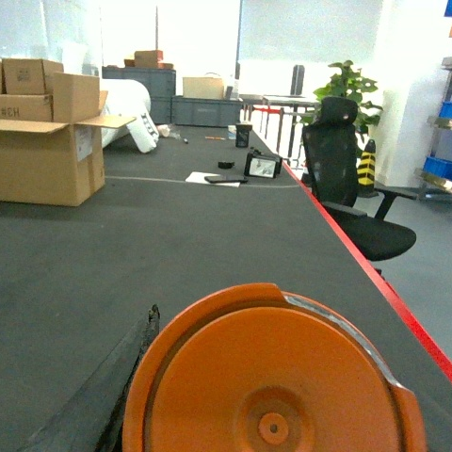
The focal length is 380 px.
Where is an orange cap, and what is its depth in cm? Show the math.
Location: (266, 378)
Opposite edges: (137, 367), (388, 367)
Apparent size = 388 - 137 = 251 px
True size ≈ 4.6 cm
Depth = focal length * true size / apparent size = 380 * 4.6 / 251 = 7.0 cm
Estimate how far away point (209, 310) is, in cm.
6.9
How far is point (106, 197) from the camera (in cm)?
125.8
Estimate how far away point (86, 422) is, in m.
0.06
